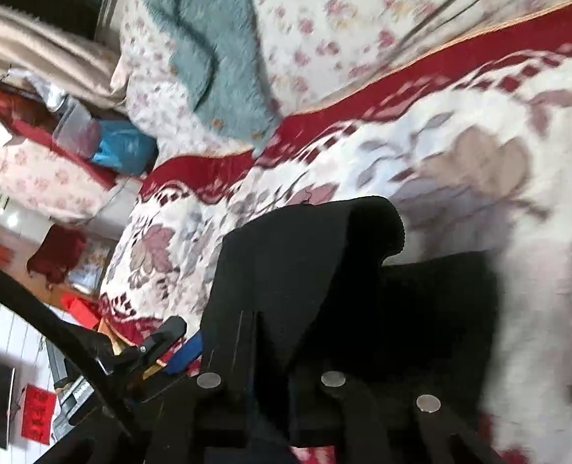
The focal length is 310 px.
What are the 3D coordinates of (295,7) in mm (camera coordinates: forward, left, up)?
(398, -23, 362)

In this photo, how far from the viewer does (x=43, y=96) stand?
955 mm

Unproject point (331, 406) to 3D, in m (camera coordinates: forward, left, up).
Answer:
(0.071, -0.013, -0.046)

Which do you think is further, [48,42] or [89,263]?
[89,263]

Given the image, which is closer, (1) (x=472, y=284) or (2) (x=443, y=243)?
(1) (x=472, y=284)

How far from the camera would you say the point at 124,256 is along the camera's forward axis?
2.464 feet

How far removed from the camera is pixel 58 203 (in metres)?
1.436

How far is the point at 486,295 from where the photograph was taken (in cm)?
15.2

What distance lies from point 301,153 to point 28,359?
2266mm

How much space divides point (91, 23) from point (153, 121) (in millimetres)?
693

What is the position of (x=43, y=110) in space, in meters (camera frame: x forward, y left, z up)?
(1.010, 1.105, 0.585)

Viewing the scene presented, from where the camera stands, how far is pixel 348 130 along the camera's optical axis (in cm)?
37.7

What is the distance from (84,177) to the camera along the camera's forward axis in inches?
54.70

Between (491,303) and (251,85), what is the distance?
1.693ft

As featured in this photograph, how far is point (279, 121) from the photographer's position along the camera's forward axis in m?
0.572

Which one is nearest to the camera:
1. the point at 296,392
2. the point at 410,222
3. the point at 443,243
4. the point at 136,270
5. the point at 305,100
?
the point at 296,392

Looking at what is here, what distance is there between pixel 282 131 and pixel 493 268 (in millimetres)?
447

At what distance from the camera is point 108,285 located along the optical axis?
0.761 m

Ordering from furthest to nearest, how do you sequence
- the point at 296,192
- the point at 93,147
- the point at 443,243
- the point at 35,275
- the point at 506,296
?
1. the point at 35,275
2. the point at 93,147
3. the point at 296,192
4. the point at 443,243
5. the point at 506,296

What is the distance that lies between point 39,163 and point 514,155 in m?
1.861

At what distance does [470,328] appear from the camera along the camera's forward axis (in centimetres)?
15.0

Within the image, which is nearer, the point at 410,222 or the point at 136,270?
the point at 410,222

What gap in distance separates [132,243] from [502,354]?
815 mm
